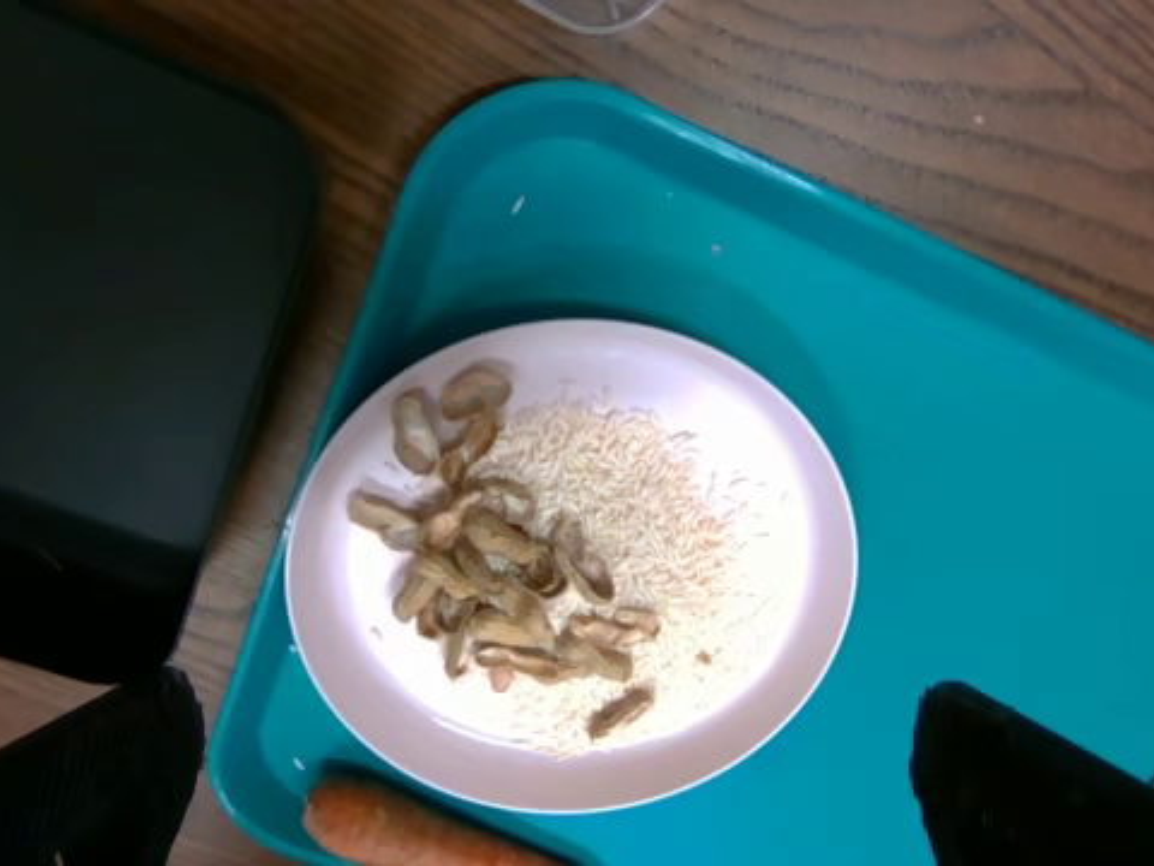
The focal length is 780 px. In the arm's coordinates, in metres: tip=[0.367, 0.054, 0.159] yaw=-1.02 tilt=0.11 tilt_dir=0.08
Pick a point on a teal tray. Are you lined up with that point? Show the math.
Teal tray: at (1090, 491)
Spot straight below the gripper: (534, 365)
Offset right in the picture ≈ 0.196 m
Offset up in the picture ≈ -0.048 m
Picture right, in the arm's axes = (cos(yaw), sin(yaw)) = (cos(-1.02), sin(-1.02)) = (0.523, -0.852)
Picture up, in the arm's axes = (-sin(yaw), cos(yaw)) = (0.852, 0.523)
Move = offset right × picture right + offset up × picture up = 0.196 × (0.523, -0.852) + (-0.048) × (0.852, 0.523) = (0.062, -0.192) m
New position = tip + move = (0.367, 0.054) + (0.062, -0.192) = (0.429, -0.138) m
Length of the move = √(0.062² + (-0.192)²) = 0.202 m
Lined up (within 0.02 m)? 0.202 ≥ 0.02, so no
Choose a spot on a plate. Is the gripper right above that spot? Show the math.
Plate: at (631, 364)
Spot straight below the gripper: (534, 365)
Offset right in the picture ≈ 0.031 m
Offset up in the picture ≈ 0.000 m
Picture right, in the arm's axes = (cos(yaw), sin(yaw)) = (cos(-1.02), sin(-1.02)) = (0.523, -0.852)
Picture up, in the arm's axes = (-sin(yaw), cos(yaw)) = (0.852, 0.523)
Move = offset right × picture right + offset up × picture up = 0.031 × (0.523, -0.852) + 0.000 × (0.852, 0.523) = (0.016, -0.026) m
New position = tip + move = (0.367, 0.054) + (0.016, -0.026) = (0.383, 0.028) m
Length of the move = √(0.016² + (-0.026)²) = 0.031 m
Lined up (within 0.02 m)? 0.031 ≥ 0.02, so no
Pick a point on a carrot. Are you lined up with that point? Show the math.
Carrot: at (369, 821)
Spot straight below the gripper: (534, 365)
Offset right in the picture ≈ -0.062 m
Offset up in the picture ≈ -0.174 m
Picture right, in the arm's axes = (cos(yaw), sin(yaw)) = (cos(-1.02), sin(-1.02)) = (0.523, -0.852)
Picture up, in the arm's axes = (-sin(yaw), cos(yaw)) = (0.852, 0.523)
Move = offset right × picture right + offset up × picture up = -0.062 × (0.523, -0.852) + (-0.174) × (0.852, 0.523) = (-0.181, -0.038) m
New position = tip + move = (0.367, 0.054) + (-0.181, -0.038) = (0.186, 0.016) m
Length of the move = √((-0.181)² + (-0.038)²) = 0.185 m
Lined up (within 0.02 m)? 0.185 ≥ 0.02, so no
